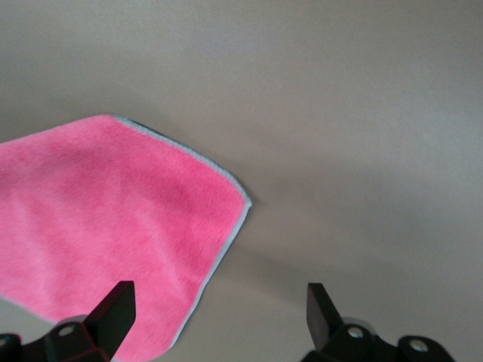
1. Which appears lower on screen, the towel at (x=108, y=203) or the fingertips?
The fingertips.
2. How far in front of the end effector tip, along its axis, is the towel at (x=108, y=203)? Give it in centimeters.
10.0 cm.
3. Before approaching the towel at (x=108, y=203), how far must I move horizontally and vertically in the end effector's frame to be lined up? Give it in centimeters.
Left by 10.8 cm / up by 3.0 cm.
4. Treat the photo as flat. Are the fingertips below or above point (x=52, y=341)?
Above.
